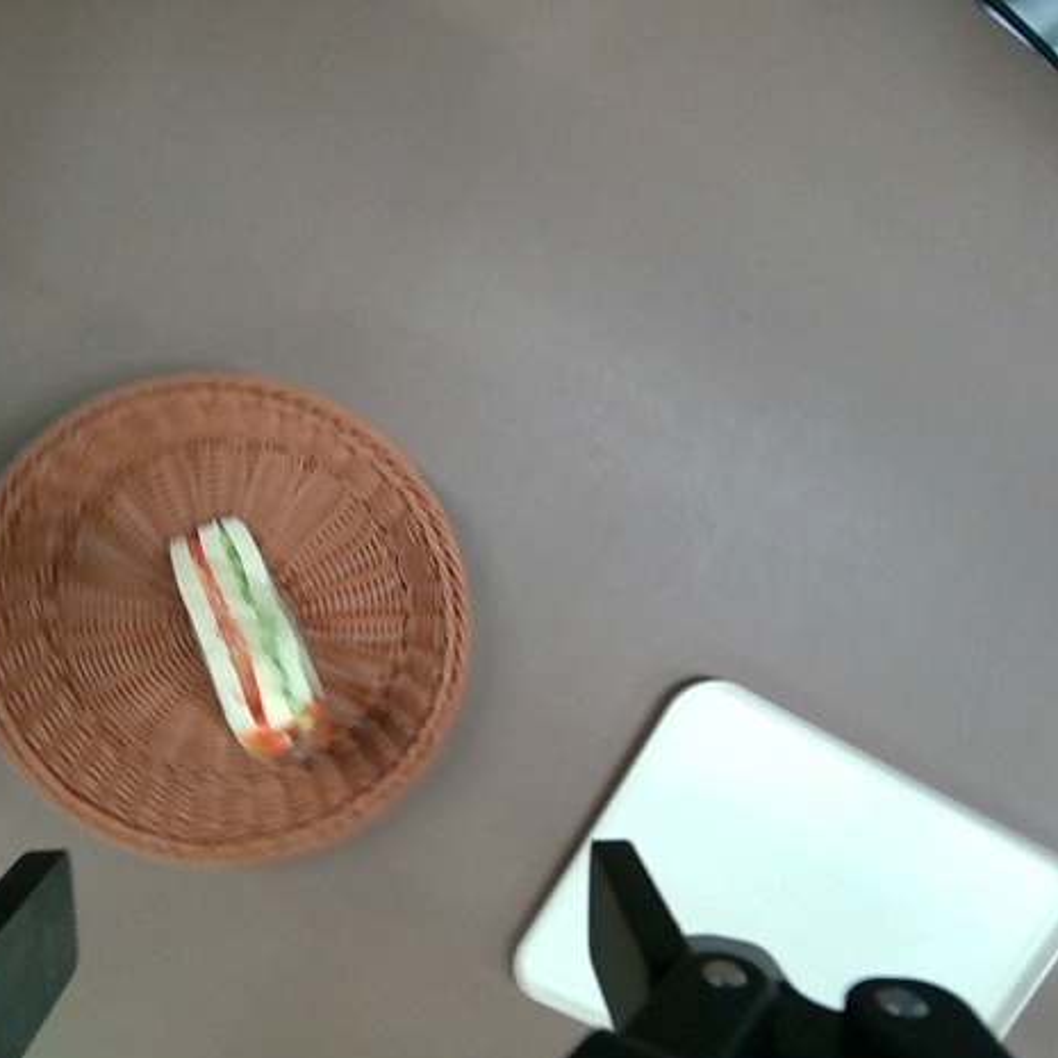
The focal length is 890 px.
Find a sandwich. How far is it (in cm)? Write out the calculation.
Location: (246, 638)
Opposite edges: (204, 656), (294, 624)
Apparent size = sqrt((294 - 204)^2 + (656 - 624)^2) = 96 px
True size ≈ 5.1 cm
Depth = focal length * true size / apparent size = 890 * 5.1 / 96 = 47.3 cm
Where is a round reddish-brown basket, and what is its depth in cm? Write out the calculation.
Location: (80, 660)
Opposite edges: (216, 374), (216, 863)
Apparent size = 863 - 374 = 489 px
True size ≈ 29.1 cm
Depth = focal length * true size / apparent size = 890 * 29.1 / 489 = 53.0 cm
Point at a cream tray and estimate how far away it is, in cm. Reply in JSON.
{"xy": [831, 877], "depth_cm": 63.8}
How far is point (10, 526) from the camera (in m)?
0.496
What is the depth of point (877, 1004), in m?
0.098
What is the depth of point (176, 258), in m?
0.528
